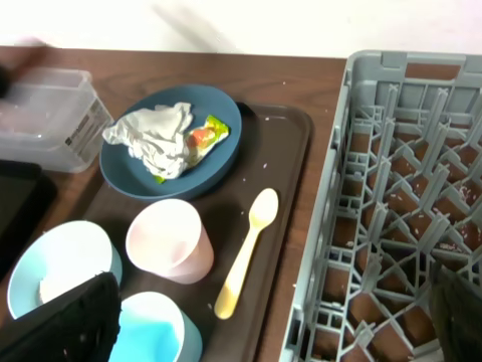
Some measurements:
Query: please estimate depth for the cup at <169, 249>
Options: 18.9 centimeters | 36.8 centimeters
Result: 36.8 centimeters
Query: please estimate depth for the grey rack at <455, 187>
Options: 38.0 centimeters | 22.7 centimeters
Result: 38.0 centimeters
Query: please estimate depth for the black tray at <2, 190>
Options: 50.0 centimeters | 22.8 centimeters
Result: 50.0 centimeters
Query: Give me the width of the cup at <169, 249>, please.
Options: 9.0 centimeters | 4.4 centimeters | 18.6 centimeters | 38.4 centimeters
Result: 9.0 centimeters
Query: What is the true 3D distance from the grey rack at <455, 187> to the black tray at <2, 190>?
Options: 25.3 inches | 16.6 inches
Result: 25.3 inches
